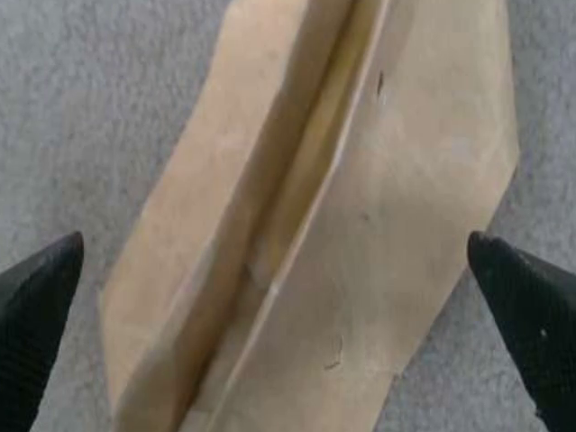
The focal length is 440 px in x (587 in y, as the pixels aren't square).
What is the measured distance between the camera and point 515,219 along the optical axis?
16.1 centimetres

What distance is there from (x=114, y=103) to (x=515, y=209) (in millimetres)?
149

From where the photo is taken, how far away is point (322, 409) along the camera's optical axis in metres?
0.15

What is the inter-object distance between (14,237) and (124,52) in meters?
0.07

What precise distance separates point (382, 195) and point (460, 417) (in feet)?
0.21

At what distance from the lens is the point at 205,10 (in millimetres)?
167

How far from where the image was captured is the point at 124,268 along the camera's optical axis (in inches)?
6.32

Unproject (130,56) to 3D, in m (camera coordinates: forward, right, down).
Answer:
(0.167, -0.062, -0.047)

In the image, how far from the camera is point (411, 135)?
147 millimetres

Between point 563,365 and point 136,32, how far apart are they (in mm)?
157

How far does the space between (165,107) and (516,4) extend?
0.13 metres

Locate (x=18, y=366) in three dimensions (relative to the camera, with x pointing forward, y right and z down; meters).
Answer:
(0.084, -0.056, 0.023)

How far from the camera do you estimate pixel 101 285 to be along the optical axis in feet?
0.54

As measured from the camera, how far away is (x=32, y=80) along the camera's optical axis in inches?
6.61

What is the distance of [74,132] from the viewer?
166 mm

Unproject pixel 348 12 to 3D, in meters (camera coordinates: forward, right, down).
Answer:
(0.149, 0.019, -0.050)

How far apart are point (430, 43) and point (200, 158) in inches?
3.20

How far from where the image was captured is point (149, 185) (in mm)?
165
